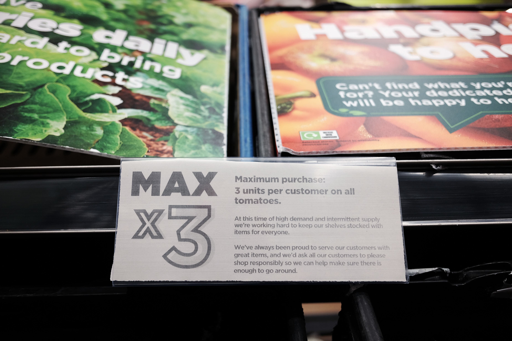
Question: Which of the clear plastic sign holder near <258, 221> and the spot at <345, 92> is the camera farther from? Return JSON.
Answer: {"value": "spot at <345, 92>"}

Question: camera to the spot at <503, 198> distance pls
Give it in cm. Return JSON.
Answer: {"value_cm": 21.1}

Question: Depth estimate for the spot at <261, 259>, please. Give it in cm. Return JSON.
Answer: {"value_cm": 19.1}

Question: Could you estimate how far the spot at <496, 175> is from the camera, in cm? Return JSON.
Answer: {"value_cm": 21.6}

